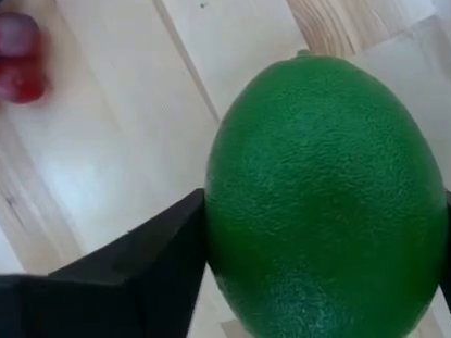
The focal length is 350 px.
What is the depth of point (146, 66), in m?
0.150
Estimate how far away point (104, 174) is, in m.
0.164
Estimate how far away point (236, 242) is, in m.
0.082
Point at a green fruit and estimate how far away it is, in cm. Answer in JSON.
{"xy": [328, 212], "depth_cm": 7.7}
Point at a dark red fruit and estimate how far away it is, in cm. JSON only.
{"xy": [16, 78], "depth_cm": 14.6}
